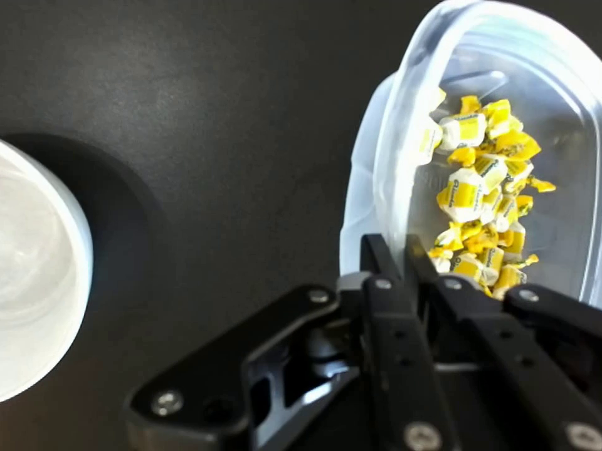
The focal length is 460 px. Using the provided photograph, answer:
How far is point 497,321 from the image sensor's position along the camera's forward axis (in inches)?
4.00

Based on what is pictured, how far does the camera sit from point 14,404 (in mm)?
343

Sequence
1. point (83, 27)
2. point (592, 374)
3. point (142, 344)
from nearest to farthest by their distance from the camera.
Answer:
point (592, 374)
point (83, 27)
point (142, 344)

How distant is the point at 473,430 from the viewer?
0.079 m

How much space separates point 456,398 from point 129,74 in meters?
0.288

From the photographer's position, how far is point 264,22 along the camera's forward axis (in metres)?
0.300

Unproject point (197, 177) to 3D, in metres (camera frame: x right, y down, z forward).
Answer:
(-0.071, -0.033, 0.317)

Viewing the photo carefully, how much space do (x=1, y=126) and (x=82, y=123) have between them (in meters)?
0.051

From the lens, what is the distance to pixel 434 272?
5.48 inches

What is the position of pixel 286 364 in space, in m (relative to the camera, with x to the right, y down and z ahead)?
(-0.004, 0.036, 0.118)

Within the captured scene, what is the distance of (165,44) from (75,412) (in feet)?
0.896

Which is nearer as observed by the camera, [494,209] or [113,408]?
[494,209]

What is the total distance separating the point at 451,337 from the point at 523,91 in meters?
0.142

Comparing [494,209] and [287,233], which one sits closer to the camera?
[494,209]

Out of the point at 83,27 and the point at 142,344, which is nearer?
the point at 83,27

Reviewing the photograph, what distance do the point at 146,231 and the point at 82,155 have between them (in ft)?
0.213

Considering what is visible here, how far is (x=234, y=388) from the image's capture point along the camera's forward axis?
0.090 meters

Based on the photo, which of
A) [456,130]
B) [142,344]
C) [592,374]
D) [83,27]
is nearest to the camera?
[592,374]

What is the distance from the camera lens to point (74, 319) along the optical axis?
256 mm

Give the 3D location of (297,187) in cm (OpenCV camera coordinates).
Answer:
(-0.2, -2.7, 32.2)

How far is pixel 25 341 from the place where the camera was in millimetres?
297

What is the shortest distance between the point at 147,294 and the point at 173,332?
0.034 meters

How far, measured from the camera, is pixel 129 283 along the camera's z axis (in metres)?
0.329
